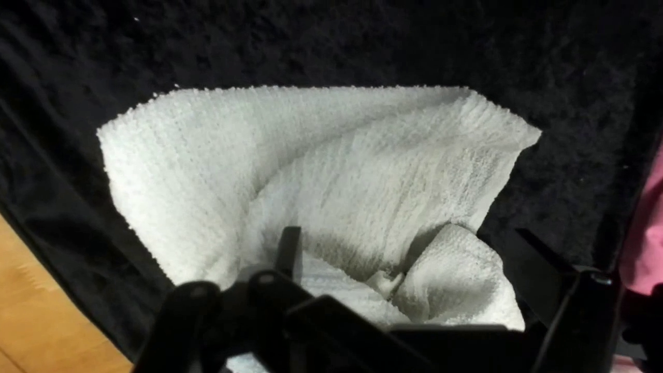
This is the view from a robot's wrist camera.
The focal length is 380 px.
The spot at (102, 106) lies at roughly 193 mm from the camera.
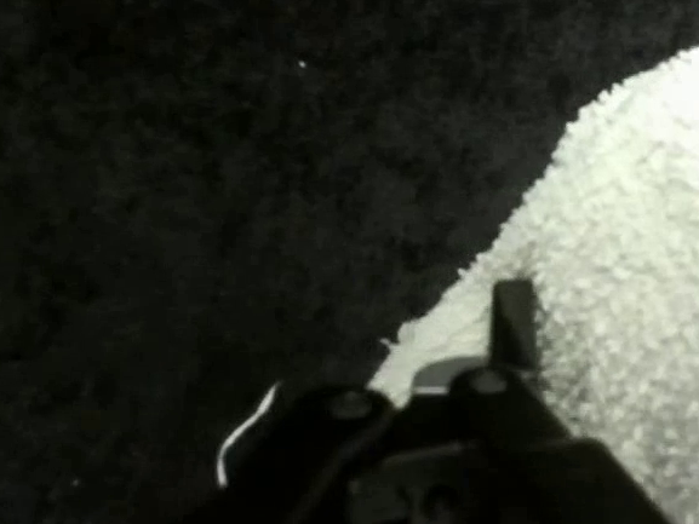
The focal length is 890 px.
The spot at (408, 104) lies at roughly 197 mm from the camera.
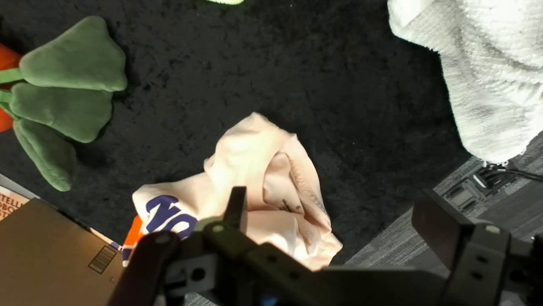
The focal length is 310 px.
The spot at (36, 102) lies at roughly 263 mm from the camera.
